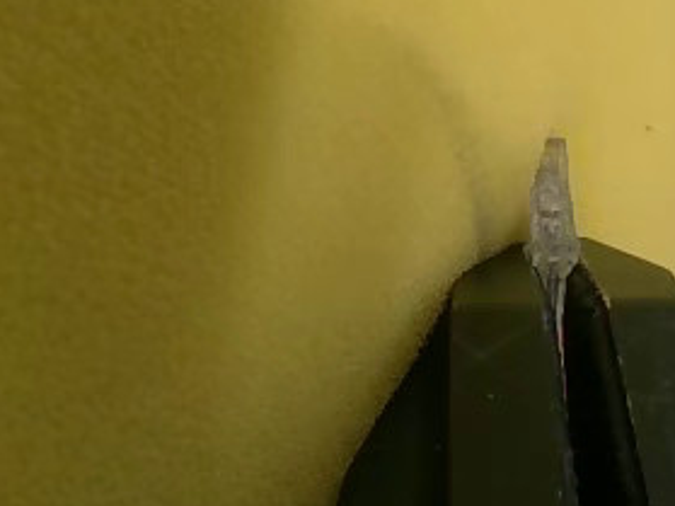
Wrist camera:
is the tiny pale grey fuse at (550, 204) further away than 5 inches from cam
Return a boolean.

false

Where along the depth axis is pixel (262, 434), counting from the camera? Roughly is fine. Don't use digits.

three inches

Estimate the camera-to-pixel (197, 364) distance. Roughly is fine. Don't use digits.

three inches

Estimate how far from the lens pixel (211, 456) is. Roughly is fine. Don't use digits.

three inches

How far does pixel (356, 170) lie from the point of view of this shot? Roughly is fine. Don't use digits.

three inches

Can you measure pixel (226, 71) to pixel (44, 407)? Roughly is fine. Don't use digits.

one inch

